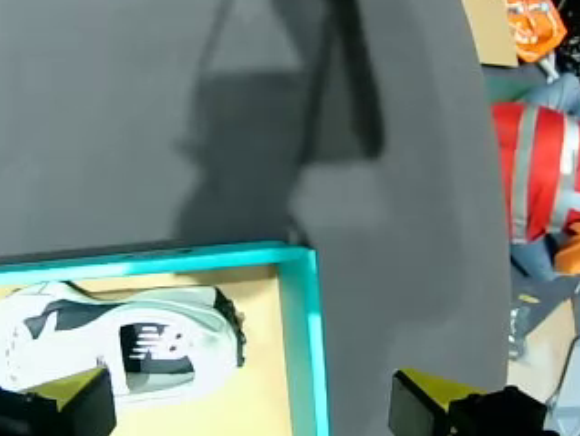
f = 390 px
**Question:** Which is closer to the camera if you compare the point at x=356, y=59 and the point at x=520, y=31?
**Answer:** point at x=356, y=59

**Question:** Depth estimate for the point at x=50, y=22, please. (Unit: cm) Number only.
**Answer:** 34.4

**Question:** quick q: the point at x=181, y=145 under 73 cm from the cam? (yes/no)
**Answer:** yes

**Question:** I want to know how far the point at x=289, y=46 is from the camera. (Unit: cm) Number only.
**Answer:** 38.7

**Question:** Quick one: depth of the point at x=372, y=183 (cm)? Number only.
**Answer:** 39.6

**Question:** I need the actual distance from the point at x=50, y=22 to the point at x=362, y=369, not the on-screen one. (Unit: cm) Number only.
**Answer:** 53.1

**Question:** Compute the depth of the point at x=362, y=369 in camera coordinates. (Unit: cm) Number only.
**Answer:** 38.8

